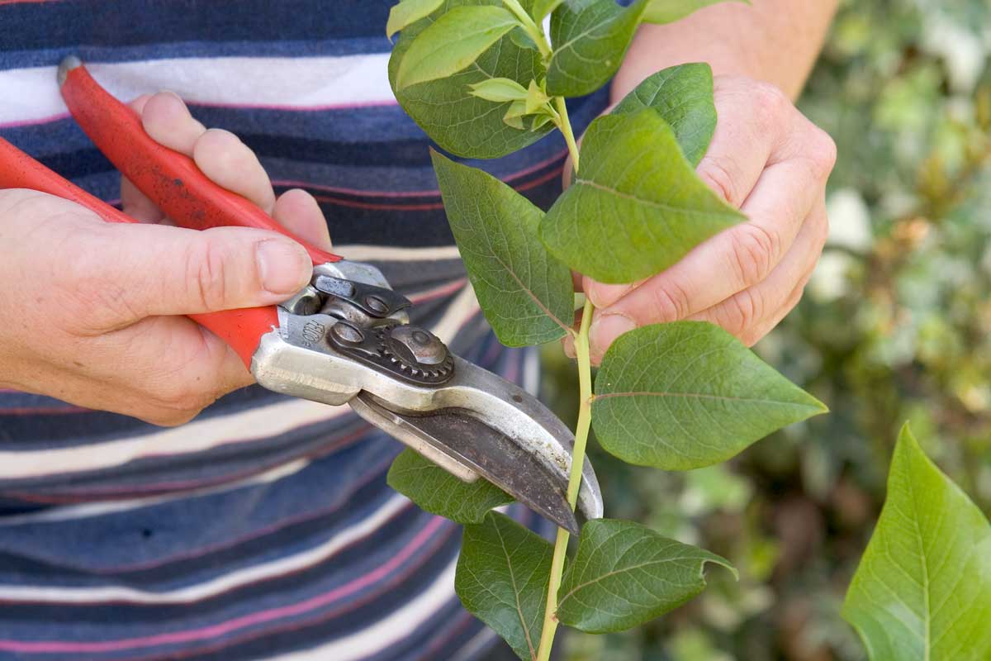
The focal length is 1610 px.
Measured from the camera, the metal blade located at (476,454) is 44 centimeters away.
In this image, the depth of the red plastic grip located at (163,165) is roughly 50 centimeters.
In camera coordinates, point (755,21) has a depth of 60 centimeters.
From the lens, point (152,383) is about 48 centimeters away.
Between point (633,148) and point (145,138), the greater distance from the camera belongs to point (145,138).
The metal blade located at (476,454) and the red plastic grip located at (163,165) sit about 14 centimeters from each other.
